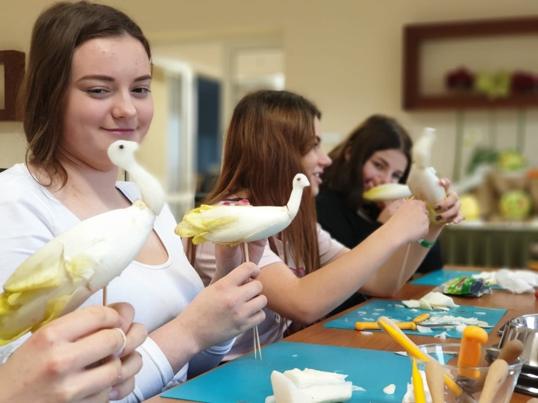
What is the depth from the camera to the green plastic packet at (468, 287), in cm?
162.3
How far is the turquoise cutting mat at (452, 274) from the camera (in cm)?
199.9
